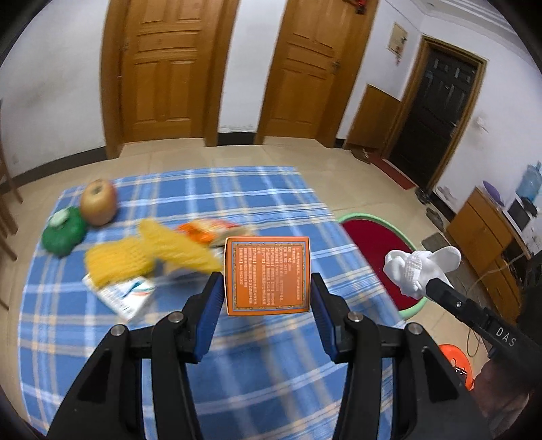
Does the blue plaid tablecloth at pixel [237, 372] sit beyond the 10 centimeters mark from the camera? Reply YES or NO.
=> YES.
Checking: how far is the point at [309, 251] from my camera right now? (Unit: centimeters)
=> 11.4 centimeters.
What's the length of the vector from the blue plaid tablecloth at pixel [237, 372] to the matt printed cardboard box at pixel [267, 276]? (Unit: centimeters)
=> 13.5 centimeters.
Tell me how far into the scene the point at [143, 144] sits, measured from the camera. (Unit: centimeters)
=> 153.9 centimeters.
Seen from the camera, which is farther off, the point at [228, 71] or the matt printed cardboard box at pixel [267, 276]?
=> The point at [228, 71].
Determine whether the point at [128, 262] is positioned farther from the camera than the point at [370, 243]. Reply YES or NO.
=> NO.
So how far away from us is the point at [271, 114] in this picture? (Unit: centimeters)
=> 189.6 centimeters.
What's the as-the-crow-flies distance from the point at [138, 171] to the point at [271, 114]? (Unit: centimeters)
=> 136.5 centimeters.
